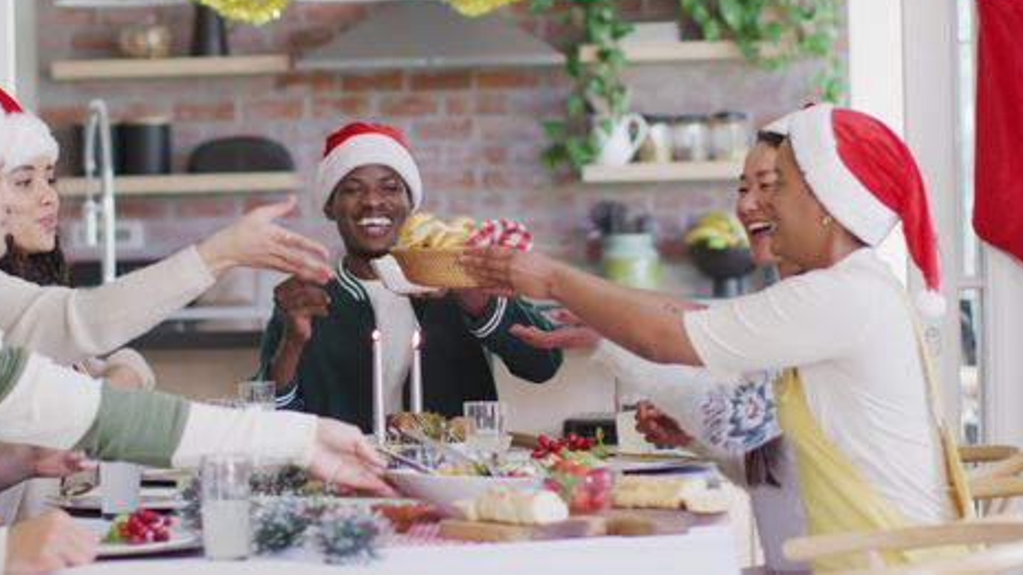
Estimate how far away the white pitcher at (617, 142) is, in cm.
745.7
